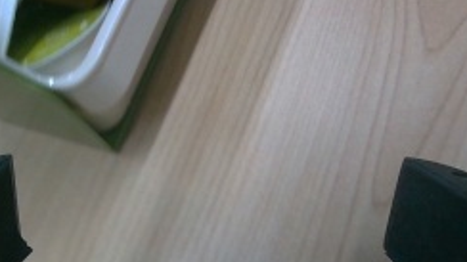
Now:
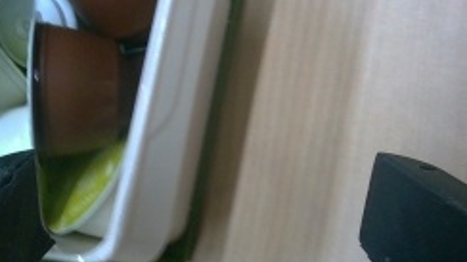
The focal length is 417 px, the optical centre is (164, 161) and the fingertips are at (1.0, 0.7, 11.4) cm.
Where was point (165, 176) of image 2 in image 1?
[137, 35]
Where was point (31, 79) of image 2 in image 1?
out of view
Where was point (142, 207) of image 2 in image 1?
[114, 50]
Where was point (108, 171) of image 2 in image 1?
[82, 26]
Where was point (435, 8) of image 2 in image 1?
out of view
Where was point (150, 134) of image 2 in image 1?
out of view
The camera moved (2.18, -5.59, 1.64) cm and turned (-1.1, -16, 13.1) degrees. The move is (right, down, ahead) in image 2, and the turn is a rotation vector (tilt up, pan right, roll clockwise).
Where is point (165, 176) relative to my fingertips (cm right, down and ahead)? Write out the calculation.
In image 1: (137, 35)
Lens distortion: small
Without the rotation = (137, 35) rotated by (1.1, 16, -13.1) degrees = (224, 21)
Shift in y = 21 - 176 = -155 px
Pixels from centre = 21 - 161 = -140 px
Depth = (focal length * move down - pixels from centre * move ahead) / shift = (417 * (-5.59) - (-140) * 1.64) / (-155) = (-2331.03 - (-229.6)) / (-155) = -2101.43 / (-155) = 13.6 cm
Right of the camera = (x - centre x) * depth / focal length = (165 - 164) * 13.6 / 417 = 0.0 cm
Down from the camera = (y - centre y) * depth / focal length = (176 - 161) * 13.6 / 417 = 0.5 cm
From the fingertips = (right, down, depth) - fingertips = (0.0, 0.5, 13.6) - (1.0, 0.7, 11.4) = (-1.0, -0.2, 2.2) cm
If I closed now, would that point be between the fingertips? no
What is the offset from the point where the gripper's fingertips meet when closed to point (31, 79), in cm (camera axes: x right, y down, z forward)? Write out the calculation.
In image 1: out of view, so can't triangulate
Depth ≈ 12.5 cm
Right of the camera = (x - centre x) * depth / focal length = (31 - 164) * 12.5 / 417 = -4.0 cm
Down from the camera = (y - centre y) * depth / focal length = (79 - 161) * 12.5 / 417 = -2.5 cm
From the fingertips = (right, down, depth) - fingertips = (-4.0, -2.5, 12.5) - (1.0, 0.7, 11.4) = (-5.0, -3.2, 1.1) cm
If I closed now, would that point be between the fingertips? no
